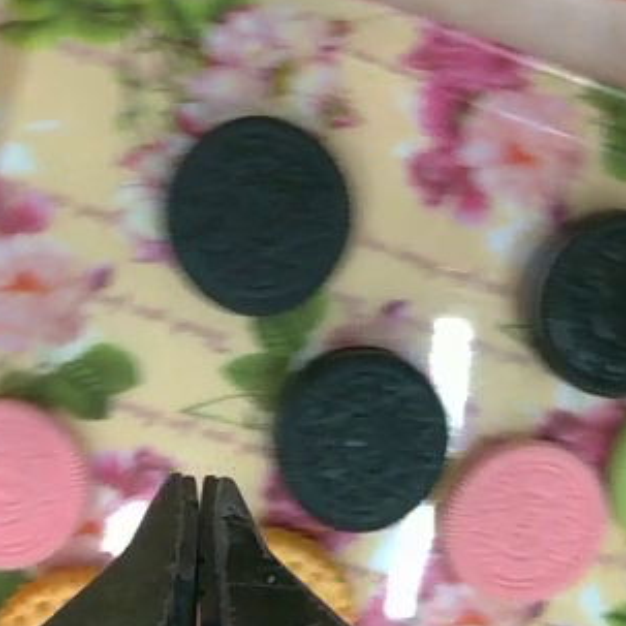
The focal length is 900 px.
Vertical direction in the photo, the black cookie at 255,189 to the floral tray at 151,38: up.
To place the pink cookie at 1,465 at the black cookie at 255,189, the robot would have to move it horizontally to the right in the image.
To be in the horizontal centre of the wrist-camera image, the floral tray at 151,38 would need to be nudged to the right.
Toward the floral tray at 151,38, the pink cookie at 1,465 must move in the image in this vertical direction: up.
